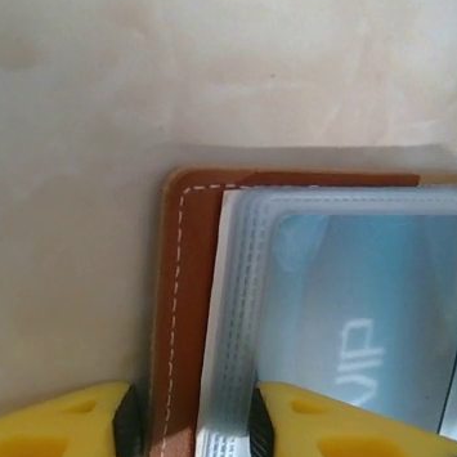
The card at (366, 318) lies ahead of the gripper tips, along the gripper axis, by 1.1 centimetres.
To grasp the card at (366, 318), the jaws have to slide right.
